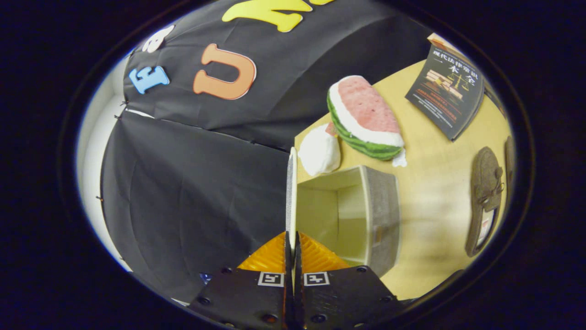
The direct distance between the watermelon toy at (364, 117) and pixel (212, 107) works out to 30 inches.
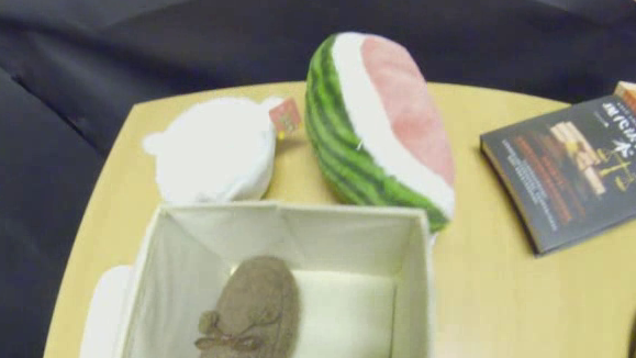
The direct distance between the watermelon-slice plush at (381, 130) and the white plush at (213, 152) works out to 7 inches.
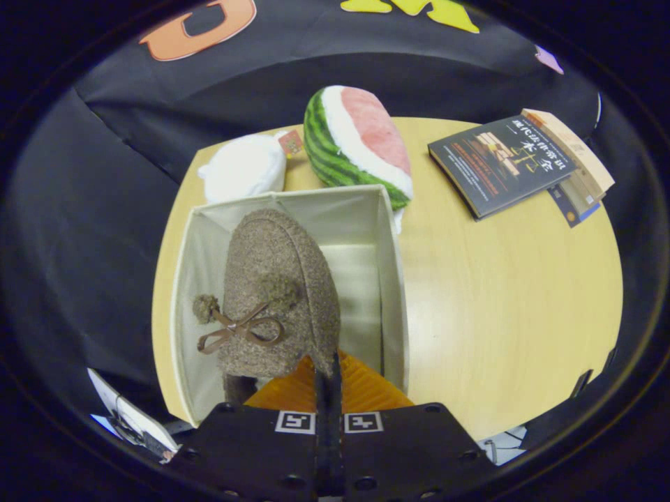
The direct distance between pixel (156, 208) and the white plush toy at (242, 167) works out to 24 inches.
